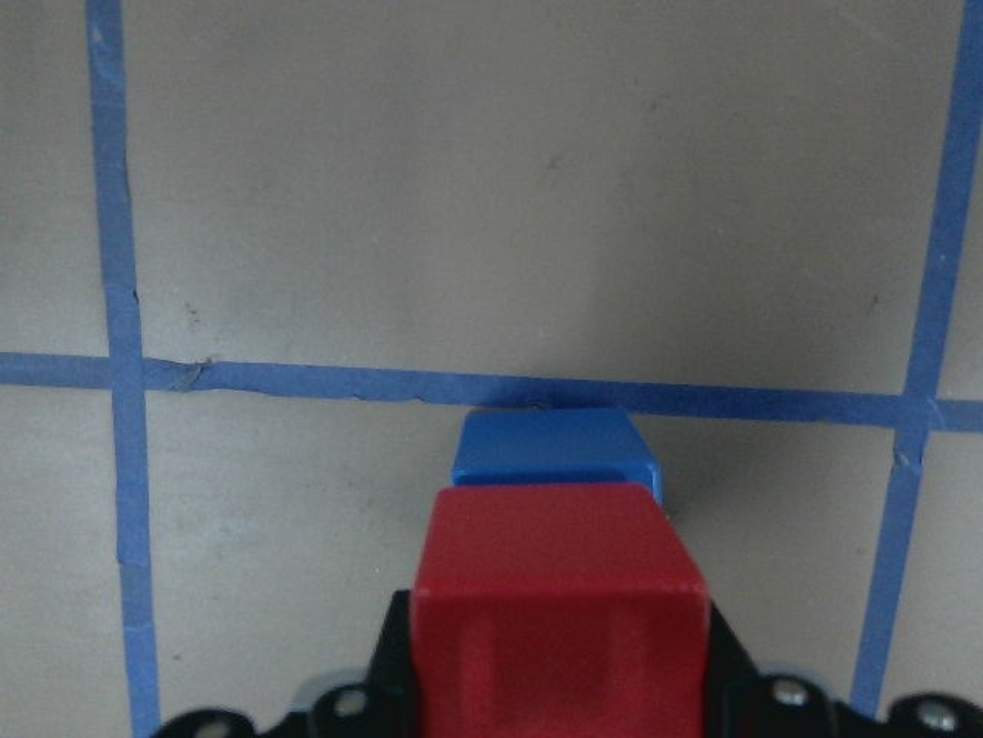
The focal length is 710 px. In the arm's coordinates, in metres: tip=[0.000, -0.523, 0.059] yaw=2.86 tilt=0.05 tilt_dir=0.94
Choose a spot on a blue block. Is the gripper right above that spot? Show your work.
Blue block: at (527, 446)
Where the gripper would land: (548, 631)
Error right in the picture ≈ -0.003 m
Error up in the picture ≈ 0.037 m
Picture right, in the arm's axes = (cos(yaw), sin(yaw)) = (cos(2.86), sin(2.86)) = (-0.961, 0.278)
Picture up, in the arm's axes = (-sin(yaw), cos(yaw)) = (-0.278, -0.961)
Move = error right × picture right + error up × picture up = -0.003 × (-0.961, 0.278) + 0.037 × (-0.278, -0.961) = (-0.007, -0.036) m
Goal = tip + move = (0.000, -0.523) + (-0.007, -0.036) = (-0.007, -0.559) m
Distance to move = √((-0.007)² + (-0.036)²) = 0.037 m
Lined up (within 0.02 m)? 0.037 ≥ 0.02, so no
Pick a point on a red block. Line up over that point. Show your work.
Red block: at (561, 606)
Where the gripper would land: (548, 631)
Error right in the picture ≈ 0.001 m
Error up in the picture ≈ 0.026 m
Picture right, in the arm's axes = (cos(yaw), sin(yaw)) = (cos(2.86), sin(2.86)) = (-0.961, 0.278)
Picture up, in the arm's axes = (-sin(yaw), cos(yaw)) = (-0.278, -0.961)
Move = error right × picture right + error up × picture up = 0.001 × (-0.961, 0.278) + 0.026 × (-0.278, -0.961) = (-0.008, -0.025) m
Goal = tip + move = (0.000, -0.523) + (-0.008, -0.025) = (-0.008, -0.548) m
Distance to move = √((-0.008)² + (-0.025)²) = 0.026 m
Lined up already (within 0.02 m)? 0.026 ≥ 0.02, so no
